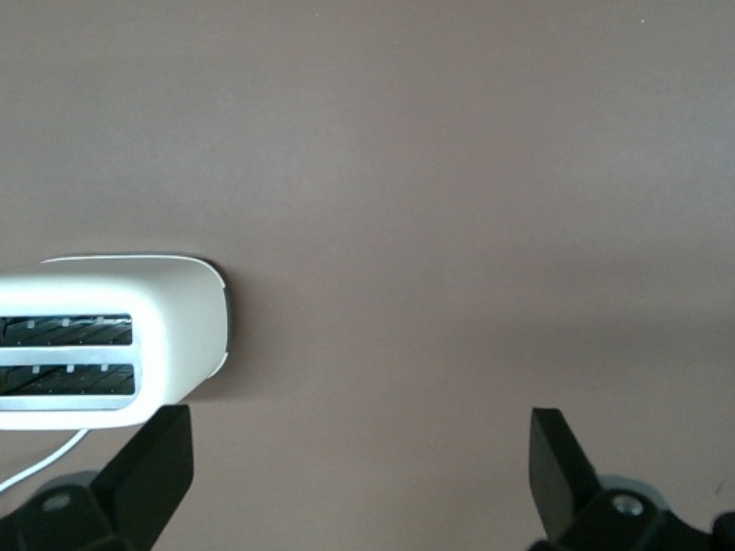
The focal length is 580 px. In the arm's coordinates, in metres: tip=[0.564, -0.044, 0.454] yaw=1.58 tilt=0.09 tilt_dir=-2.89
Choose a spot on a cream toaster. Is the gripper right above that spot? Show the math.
Cream toaster: pixel (64, 346)
Spot straight below the gripper: (397, 281)
Gap right in the image ≈ -0.287 m
Gap up in the image ≈ -0.039 m
Image right, in the arm's axes = (cos(yaw), sin(yaw)) = (cos(1.58), sin(1.58)) = (-0.009, 1.000)
Image up, in the arm's axes = (-sin(yaw), cos(yaw)) = (-1.000, -0.009)
Move = gap right * image right + gap up * image up = -0.287 * (-0.009, 1.000) + (-0.039) * (-1.000, -0.009) = (0.042, -0.287) m
Goal = tip + move = (0.564, -0.044) + (0.042, -0.287) = (0.606, -0.331) m
Distance to move = sqrt(0.042^2 + (-0.287)^2) = 0.290 m
Lined up (within 0.02 m)? 0.290 >= 0.02, so no
